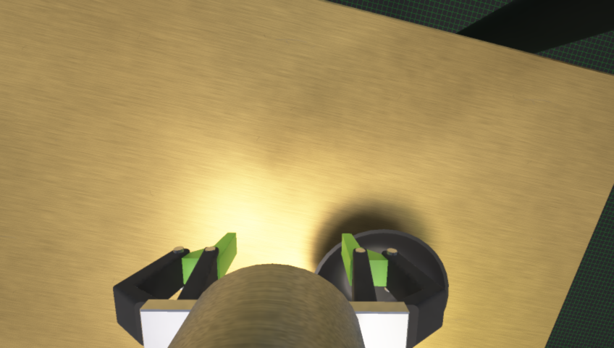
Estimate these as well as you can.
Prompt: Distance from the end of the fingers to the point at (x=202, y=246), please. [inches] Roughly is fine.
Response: It's 5 inches.

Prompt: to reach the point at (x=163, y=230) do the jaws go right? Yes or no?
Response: no

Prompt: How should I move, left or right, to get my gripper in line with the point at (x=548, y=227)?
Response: Right!

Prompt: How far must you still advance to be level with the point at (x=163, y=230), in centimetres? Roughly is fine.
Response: Around 7 centimetres to go.

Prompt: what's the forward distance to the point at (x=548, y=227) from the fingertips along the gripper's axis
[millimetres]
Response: 86 millimetres ahead.

